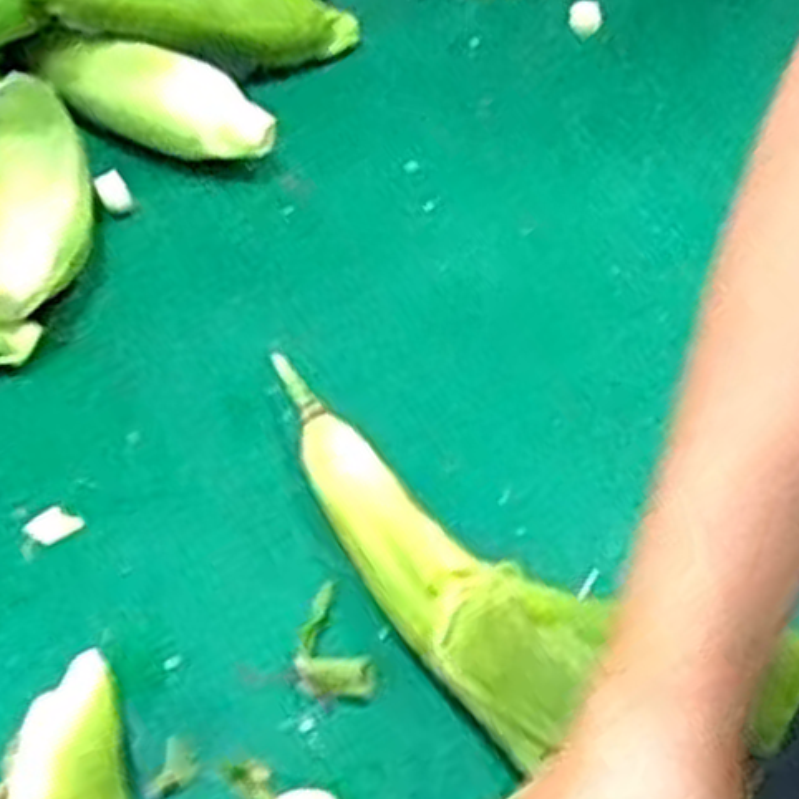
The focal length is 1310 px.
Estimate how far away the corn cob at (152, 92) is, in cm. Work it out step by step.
Opposite edges: (28, 55), (276, 139)
True size ≈ 15.9 cm
Size in the image = √((276 − 28)² + (139 − 55)²) = 262 px
Depth = focal length × true size / size in the image = 1310 × 15.9 / 262 = 79.5 cm
